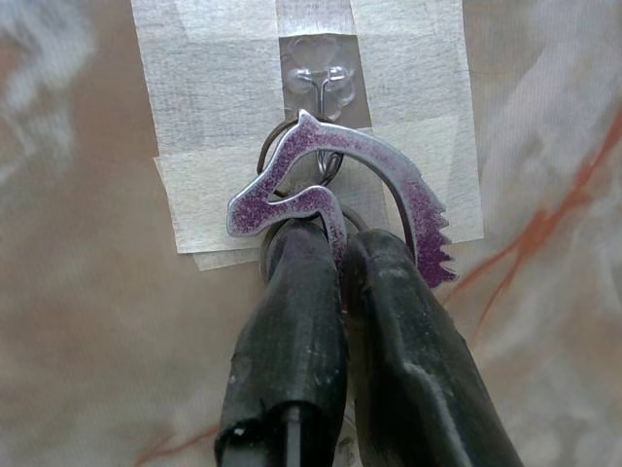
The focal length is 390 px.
- Estimate the distance between the camera and the spot at (375, 194). [mm]
- Around 113 mm
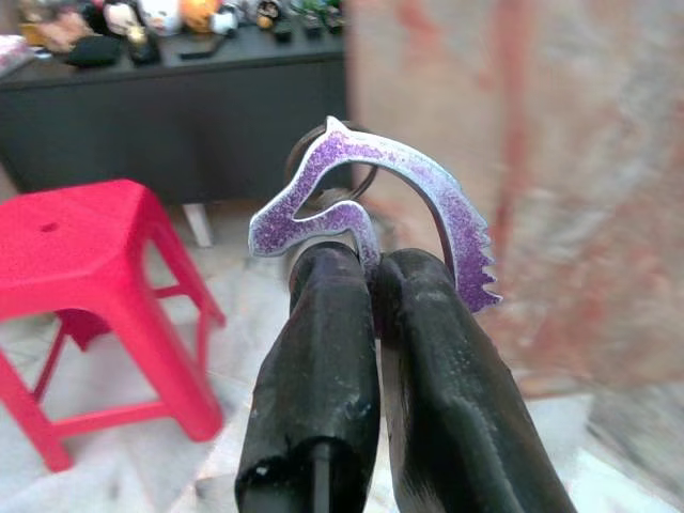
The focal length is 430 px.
- Estimate the distance between the camera and the spot at (639, 117). [mm]
- Around 371 mm
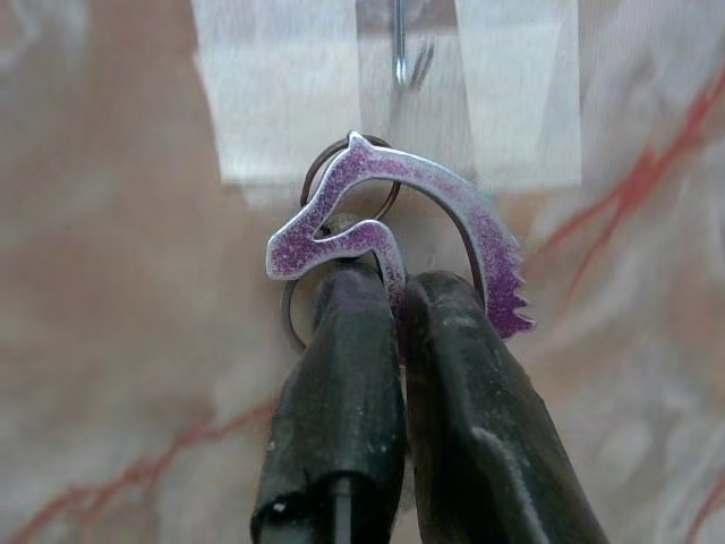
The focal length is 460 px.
- Estimate the distance between the camera and the spot at (39, 234). [mm]
- Around 97 mm
